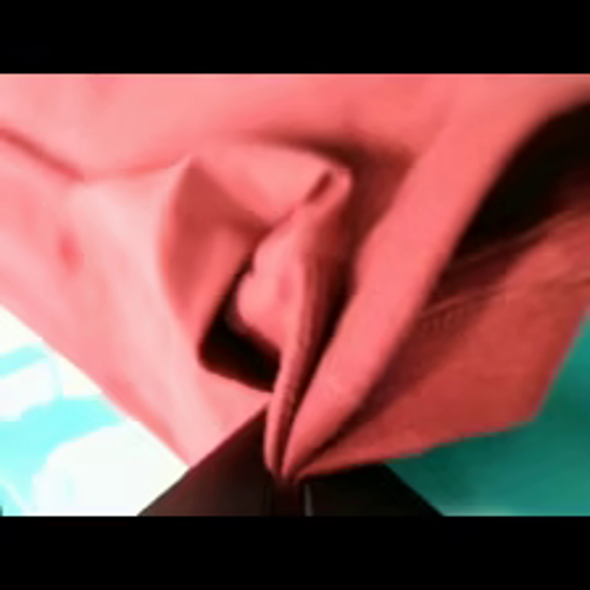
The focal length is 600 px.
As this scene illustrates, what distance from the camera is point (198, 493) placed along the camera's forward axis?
110 millimetres

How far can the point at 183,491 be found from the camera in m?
0.11
